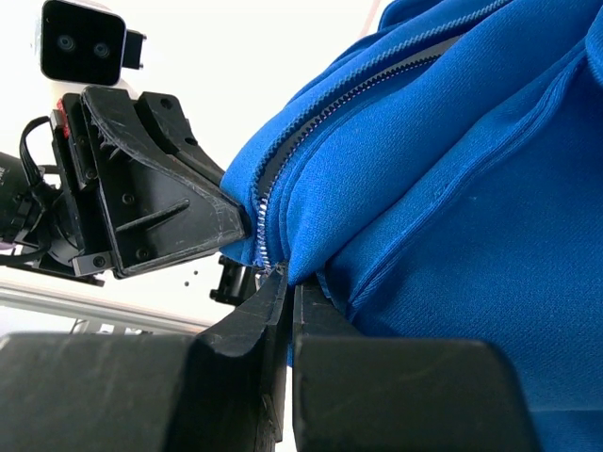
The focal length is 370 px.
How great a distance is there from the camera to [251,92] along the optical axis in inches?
27.93

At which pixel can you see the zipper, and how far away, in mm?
(316,118), 139 mm

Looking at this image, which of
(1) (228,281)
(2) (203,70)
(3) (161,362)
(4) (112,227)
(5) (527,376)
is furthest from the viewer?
(2) (203,70)

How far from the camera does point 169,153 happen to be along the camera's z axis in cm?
19.7

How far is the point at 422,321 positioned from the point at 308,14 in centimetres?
71.3

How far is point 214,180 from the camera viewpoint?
0.175 m

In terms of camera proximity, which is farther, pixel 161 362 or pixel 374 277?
pixel 374 277

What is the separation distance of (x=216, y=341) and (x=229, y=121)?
0.695 meters

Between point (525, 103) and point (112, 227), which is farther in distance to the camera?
point (112, 227)

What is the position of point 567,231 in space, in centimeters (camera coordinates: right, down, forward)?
(8.5, 0.3, 12.1)

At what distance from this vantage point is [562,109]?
12.1 centimetres

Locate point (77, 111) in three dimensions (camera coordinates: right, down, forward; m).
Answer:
(-0.124, -0.060, 0.195)

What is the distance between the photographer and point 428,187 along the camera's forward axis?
0.403ft

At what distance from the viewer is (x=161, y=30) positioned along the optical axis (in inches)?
25.15

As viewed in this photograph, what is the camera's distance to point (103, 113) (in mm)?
186

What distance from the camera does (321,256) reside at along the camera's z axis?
0.400ft

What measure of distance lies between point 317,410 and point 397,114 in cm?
10.9

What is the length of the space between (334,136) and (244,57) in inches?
25.04
